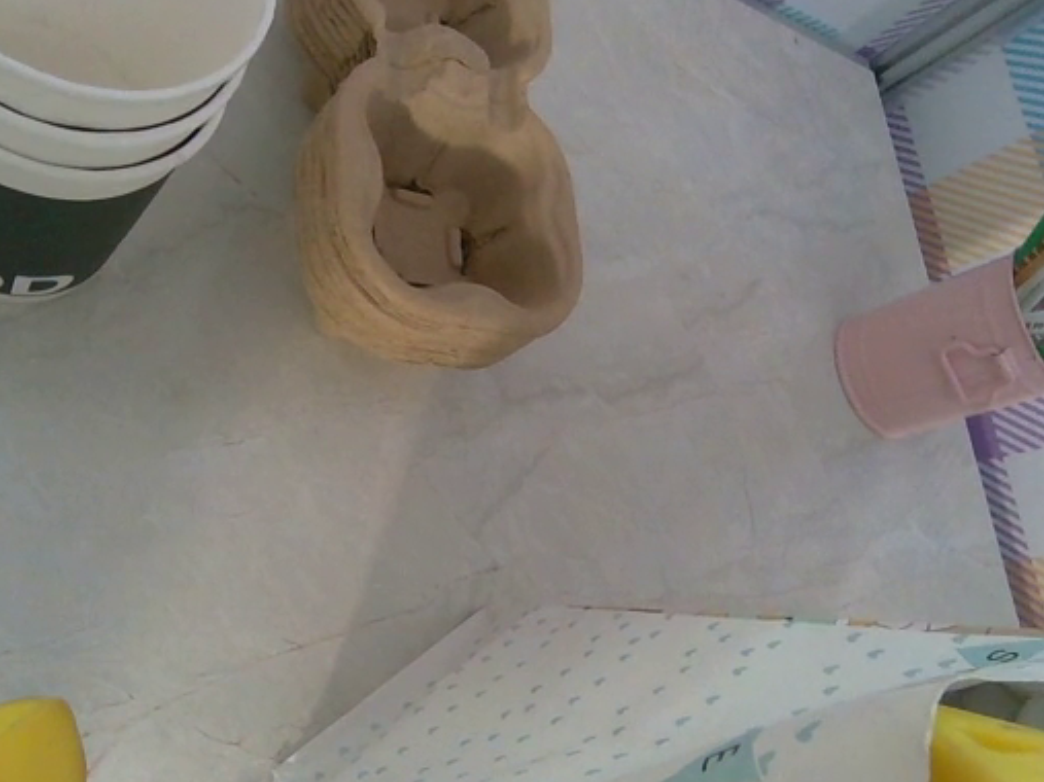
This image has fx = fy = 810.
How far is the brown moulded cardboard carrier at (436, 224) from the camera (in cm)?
30.8
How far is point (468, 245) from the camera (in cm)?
34.1
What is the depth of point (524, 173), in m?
0.329
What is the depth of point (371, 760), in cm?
25.5
